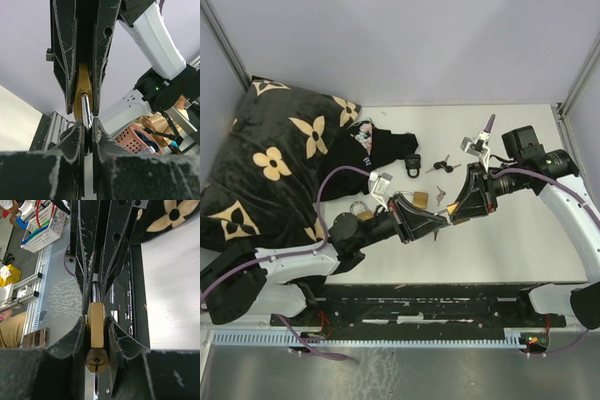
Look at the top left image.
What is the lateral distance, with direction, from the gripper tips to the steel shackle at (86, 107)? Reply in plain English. The sideways correction needed to align the end effector with the steel shackle at (86, 107) is 0.002 m to the left.
